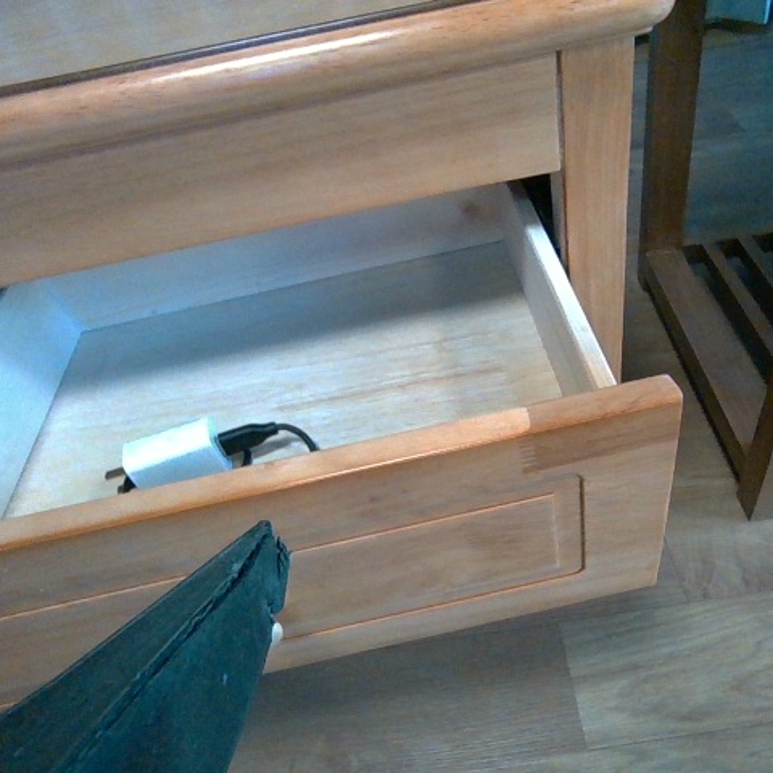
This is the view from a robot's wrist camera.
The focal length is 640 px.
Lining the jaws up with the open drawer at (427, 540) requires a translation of 2.9 cm to the left and 11.3 cm down.
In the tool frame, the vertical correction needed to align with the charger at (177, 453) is 13.3 cm down.
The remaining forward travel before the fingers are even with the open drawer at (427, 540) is 12.1 cm.
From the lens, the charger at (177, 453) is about 34.9 cm away.
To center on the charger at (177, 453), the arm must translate left.
